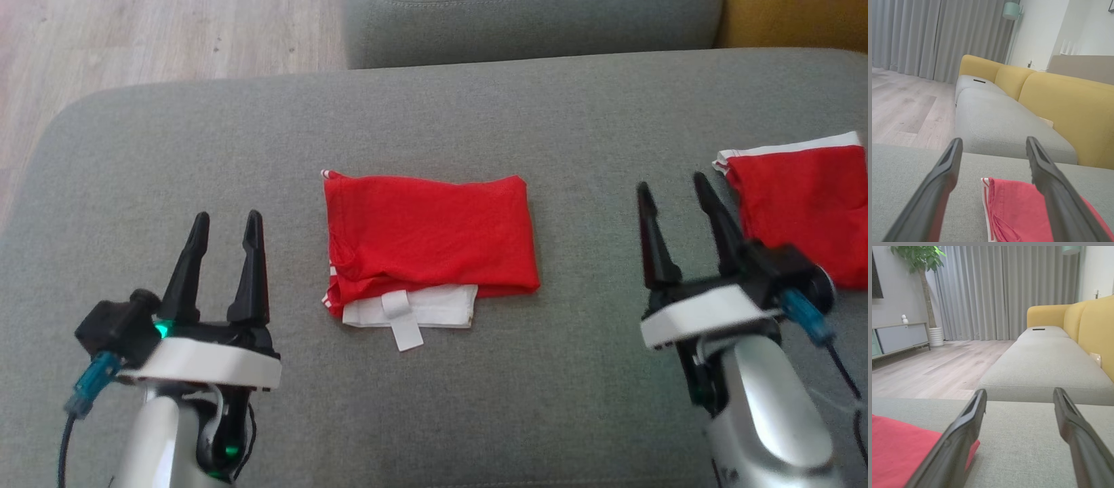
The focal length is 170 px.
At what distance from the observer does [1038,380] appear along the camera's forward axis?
0.619m

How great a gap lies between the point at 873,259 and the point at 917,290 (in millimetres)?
931

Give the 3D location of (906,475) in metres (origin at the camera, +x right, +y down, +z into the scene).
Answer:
(-0.103, 0.129, 0.199)

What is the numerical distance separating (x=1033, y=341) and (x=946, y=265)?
3468mm

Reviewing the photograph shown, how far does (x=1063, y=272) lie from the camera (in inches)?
125.70

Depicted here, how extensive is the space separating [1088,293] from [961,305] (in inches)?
106.21

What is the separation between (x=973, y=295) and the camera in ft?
12.615

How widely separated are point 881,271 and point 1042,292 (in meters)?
2.747

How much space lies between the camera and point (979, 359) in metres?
2.376

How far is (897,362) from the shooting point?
8.405 ft

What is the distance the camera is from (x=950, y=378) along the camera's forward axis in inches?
68.54

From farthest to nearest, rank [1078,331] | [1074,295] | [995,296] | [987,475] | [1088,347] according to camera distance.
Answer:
[995,296] → [1074,295] → [1078,331] → [1088,347] → [987,475]

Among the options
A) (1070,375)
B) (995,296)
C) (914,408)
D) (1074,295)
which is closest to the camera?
(914,408)

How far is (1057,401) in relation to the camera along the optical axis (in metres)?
0.093

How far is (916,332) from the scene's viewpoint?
2893mm

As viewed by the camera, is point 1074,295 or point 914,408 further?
point 1074,295

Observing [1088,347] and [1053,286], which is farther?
[1053,286]

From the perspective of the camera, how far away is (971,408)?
9.5cm

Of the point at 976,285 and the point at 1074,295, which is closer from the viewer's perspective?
the point at 1074,295

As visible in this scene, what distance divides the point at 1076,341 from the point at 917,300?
10.226ft

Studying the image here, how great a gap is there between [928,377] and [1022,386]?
145.7cm

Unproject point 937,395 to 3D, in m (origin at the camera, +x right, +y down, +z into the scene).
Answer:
(-0.443, 0.230, 1.387)

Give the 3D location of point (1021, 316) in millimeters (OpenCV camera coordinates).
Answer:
(642, -1109, 3671)
